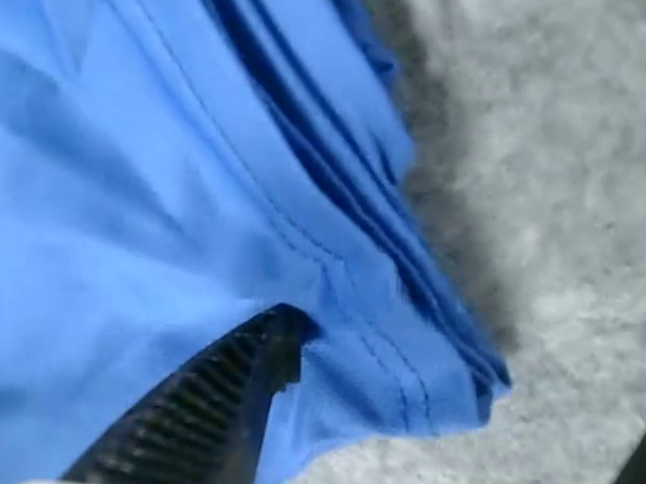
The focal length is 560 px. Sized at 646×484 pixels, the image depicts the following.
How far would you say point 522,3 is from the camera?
0.330ft

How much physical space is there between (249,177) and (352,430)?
62mm

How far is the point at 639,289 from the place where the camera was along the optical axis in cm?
11.7

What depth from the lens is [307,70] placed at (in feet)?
0.333

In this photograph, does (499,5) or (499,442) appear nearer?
(499,5)

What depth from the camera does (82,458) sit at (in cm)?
8.4

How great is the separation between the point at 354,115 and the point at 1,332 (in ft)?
0.345

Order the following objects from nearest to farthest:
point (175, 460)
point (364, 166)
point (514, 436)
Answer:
point (175, 460)
point (364, 166)
point (514, 436)

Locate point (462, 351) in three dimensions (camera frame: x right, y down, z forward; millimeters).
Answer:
(29, 23, 117)

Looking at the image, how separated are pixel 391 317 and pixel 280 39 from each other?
0.192 ft

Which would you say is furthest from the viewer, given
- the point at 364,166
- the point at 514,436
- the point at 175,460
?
the point at 514,436

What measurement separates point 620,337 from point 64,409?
0.452 ft

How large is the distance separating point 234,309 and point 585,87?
0.084 meters

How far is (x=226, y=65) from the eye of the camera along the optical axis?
4.02 inches

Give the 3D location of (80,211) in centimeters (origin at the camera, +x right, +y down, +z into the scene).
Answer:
(-5.3, -0.7, 12.3)

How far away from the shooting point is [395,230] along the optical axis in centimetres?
11.0

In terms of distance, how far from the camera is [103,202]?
0.398 feet

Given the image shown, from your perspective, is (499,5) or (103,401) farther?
(103,401)

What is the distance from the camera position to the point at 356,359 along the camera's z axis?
122 mm

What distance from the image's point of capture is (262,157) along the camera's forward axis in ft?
0.354

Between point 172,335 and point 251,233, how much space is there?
0.118 feet

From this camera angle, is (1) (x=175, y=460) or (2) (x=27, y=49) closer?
(1) (x=175, y=460)

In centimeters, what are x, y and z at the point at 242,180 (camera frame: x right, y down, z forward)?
(-1.6, -1.2, 11.2)
